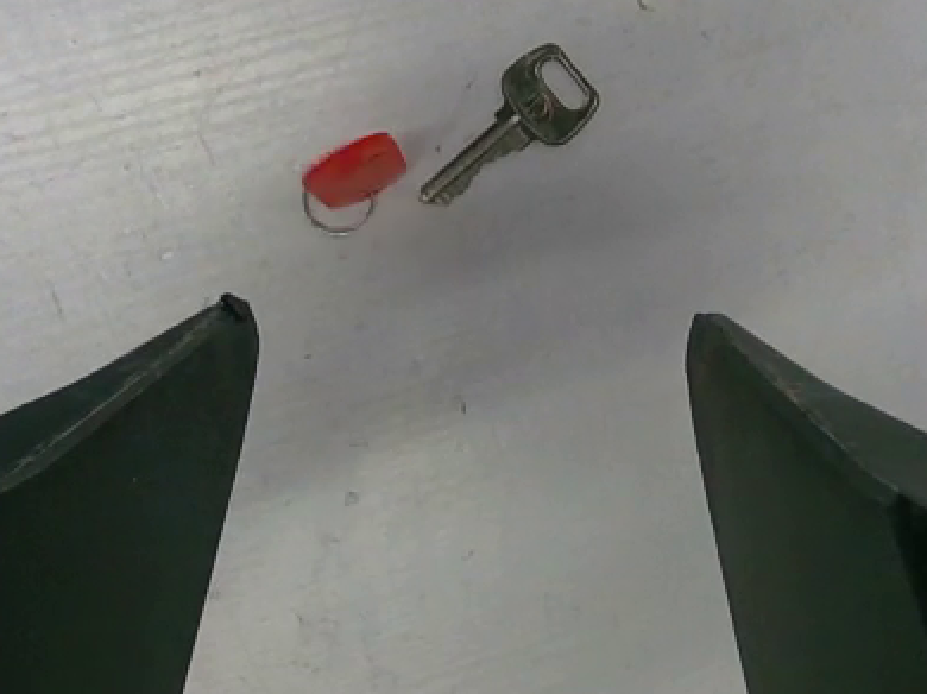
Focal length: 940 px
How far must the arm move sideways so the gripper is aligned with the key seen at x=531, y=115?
13 mm to the right.

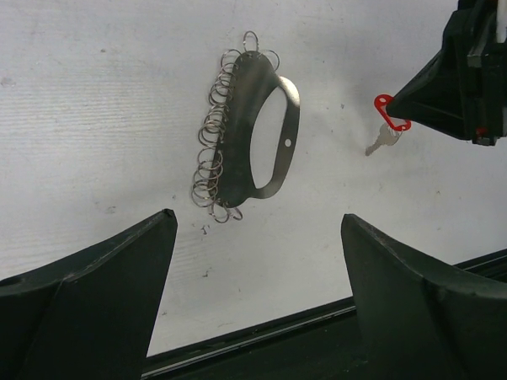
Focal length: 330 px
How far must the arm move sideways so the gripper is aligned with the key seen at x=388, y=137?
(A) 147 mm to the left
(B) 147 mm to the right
B

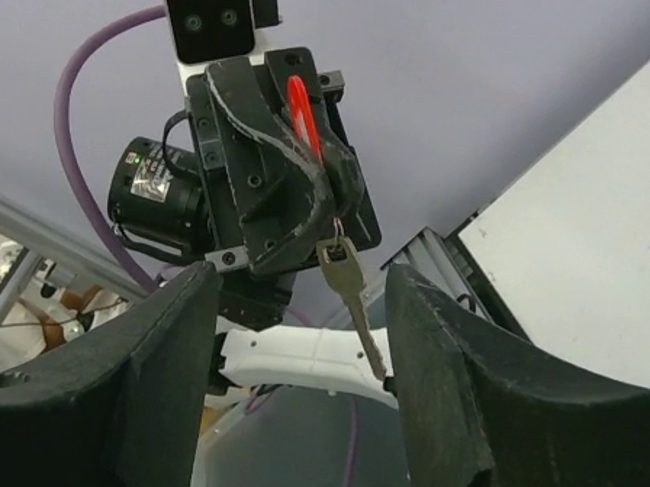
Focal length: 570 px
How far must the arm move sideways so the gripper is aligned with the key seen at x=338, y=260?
12 mm to the right.

